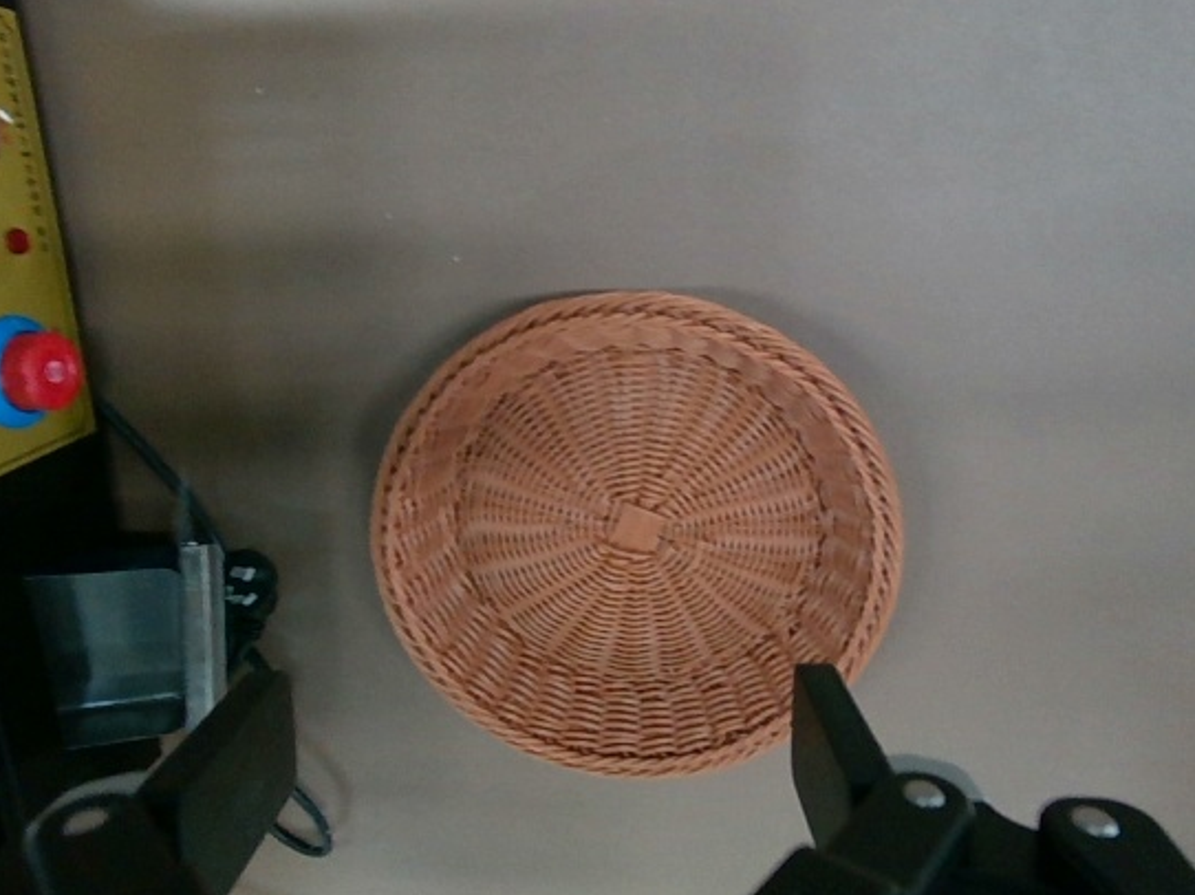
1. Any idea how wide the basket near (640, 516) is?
That'd be about 0.290 m.
